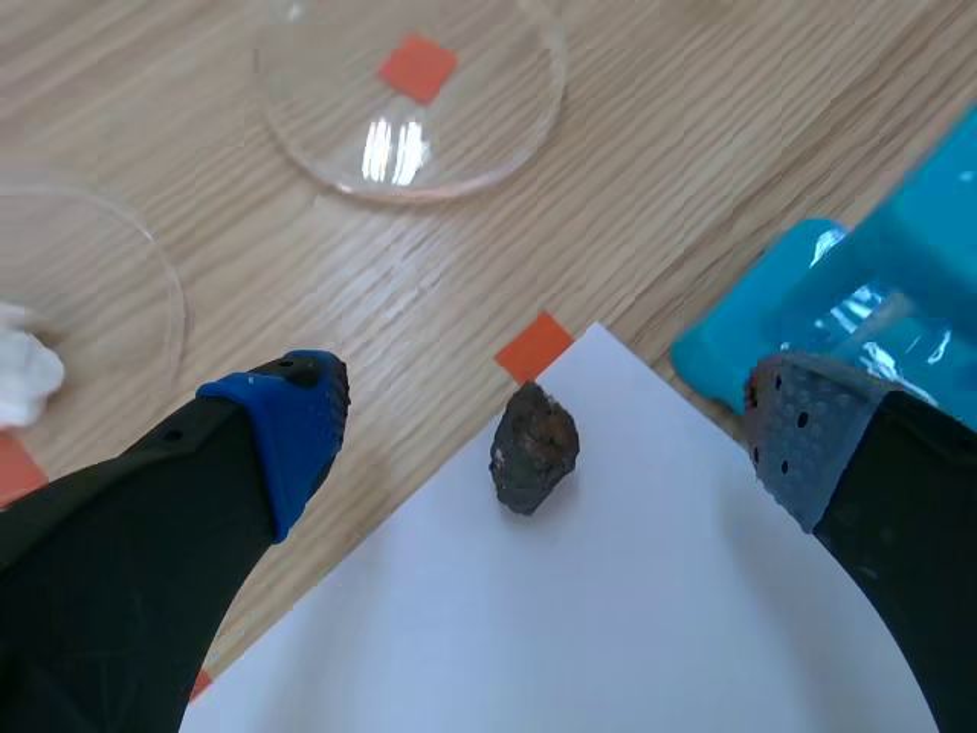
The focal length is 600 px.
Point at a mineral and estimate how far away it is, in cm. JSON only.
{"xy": [533, 446], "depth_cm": 12.5}
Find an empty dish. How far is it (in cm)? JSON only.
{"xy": [496, 78], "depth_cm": 18.0}
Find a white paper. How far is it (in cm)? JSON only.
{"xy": [580, 643], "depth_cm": 13.1}
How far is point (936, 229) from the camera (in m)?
0.083
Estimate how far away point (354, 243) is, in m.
0.161
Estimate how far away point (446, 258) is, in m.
0.161
